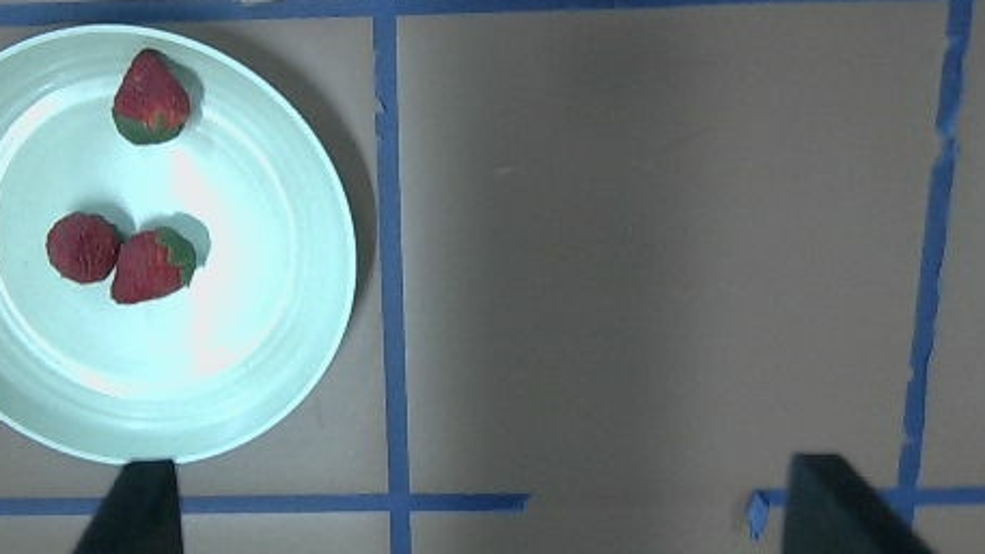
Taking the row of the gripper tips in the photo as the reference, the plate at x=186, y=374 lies above it.
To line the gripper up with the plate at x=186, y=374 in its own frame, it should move 119 mm to the left and 84 mm down.
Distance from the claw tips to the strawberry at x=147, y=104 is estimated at 287 mm.
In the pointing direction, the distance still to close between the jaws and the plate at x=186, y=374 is 289 mm.
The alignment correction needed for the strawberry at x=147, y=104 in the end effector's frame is 121 mm to the left and 41 mm up.
